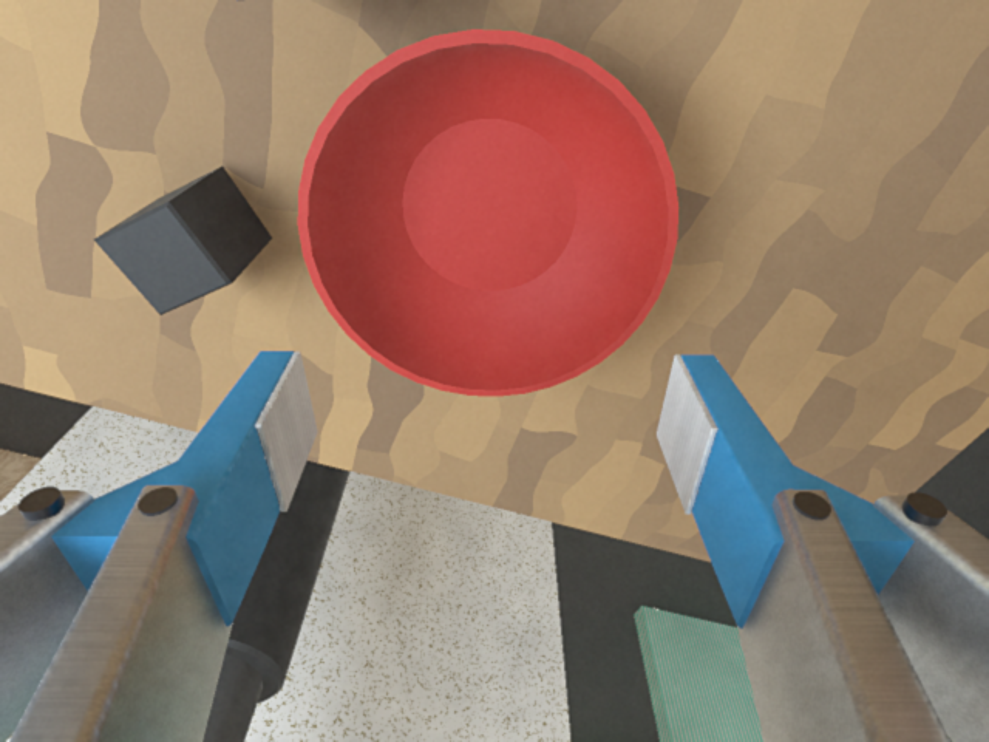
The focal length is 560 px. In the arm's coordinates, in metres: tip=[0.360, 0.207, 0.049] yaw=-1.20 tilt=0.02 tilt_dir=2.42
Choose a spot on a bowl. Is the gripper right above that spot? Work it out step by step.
Bowl: pixel (487, 212)
Going straight down, the gripper lands at: (494, 213)
Offset right in the picture: about -0.002 m
Offset up in the picture: about 0.000 m
Picture right, in the arm's axes = (cos(yaw), sin(yaw)) = (cos(-1.20), sin(-1.20)) = (0.362, -0.932)
Picture up, in the arm's axes = (-sin(yaw), cos(yaw)) = (0.932, 0.362)
Move = offset right * picture right + offset up * picture up = -0.002 * (0.362, -0.932) + 0.000 * (0.932, 0.362) = (-0.001, 0.002) m
Goal = tip + move = (0.360, 0.207) + (-0.001, 0.002) = (0.359, 0.209) m
Length of the move = sqrt((-0.001)^2 + 0.002^2) = 0.002 m
Lined up (within 0.02 m)? 0.002 < 0.02, so yes
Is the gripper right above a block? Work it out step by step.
Block: pixel (187, 241)
Going straight down, the gripper lands at: (494, 213)
Offset right in the picture: about -0.094 m
Offset up in the picture: about 0.002 m
Picture right, in the arm's axes = (cos(yaw), sin(yaw)) = (cos(-1.20), sin(-1.20)) = (0.362, -0.932)
Picture up, in the arm's axes = (-sin(yaw), cos(yaw)) = (0.932, 0.362)
Move = offset right * picture right + offset up * picture up = -0.094 * (0.362, -0.932) + 0.002 * (0.932, 0.362) = (-0.032, 0.088) m
Goal = tip + move = (0.360, 0.207) + (-0.032, 0.088) = (0.328, 0.295) m
Length of the move = sqrt((-0.032)^2 + 0.088^2) = 0.094 m
Lined up (within 0.02 m)? 0.094 >= 0.02, so no
